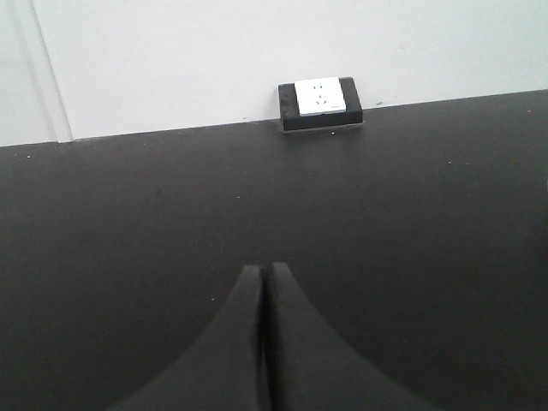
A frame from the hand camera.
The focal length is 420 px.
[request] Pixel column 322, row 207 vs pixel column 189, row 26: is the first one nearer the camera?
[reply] yep
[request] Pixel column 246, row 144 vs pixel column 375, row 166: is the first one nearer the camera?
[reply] nope
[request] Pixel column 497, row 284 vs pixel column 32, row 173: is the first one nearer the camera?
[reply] yep
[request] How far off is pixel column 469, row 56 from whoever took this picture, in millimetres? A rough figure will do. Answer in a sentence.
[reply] The camera's distance to pixel column 469, row 56 comes out to 839 millimeters.
